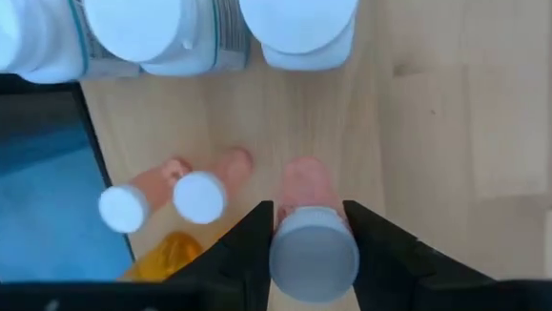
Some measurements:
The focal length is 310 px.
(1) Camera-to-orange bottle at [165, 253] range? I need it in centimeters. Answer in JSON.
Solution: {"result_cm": 21.5}
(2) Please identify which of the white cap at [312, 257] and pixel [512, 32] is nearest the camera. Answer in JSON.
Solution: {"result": "white cap at [312, 257]"}
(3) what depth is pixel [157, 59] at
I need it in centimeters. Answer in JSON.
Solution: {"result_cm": 11.9}
